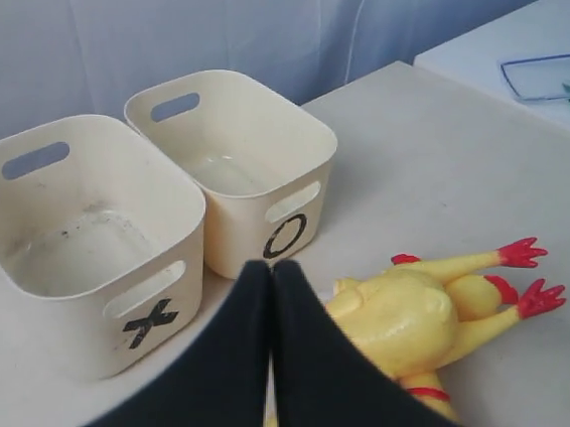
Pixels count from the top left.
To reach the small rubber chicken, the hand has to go right.
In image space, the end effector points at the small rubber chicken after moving down.
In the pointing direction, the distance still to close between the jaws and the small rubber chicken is 0.219 meters.
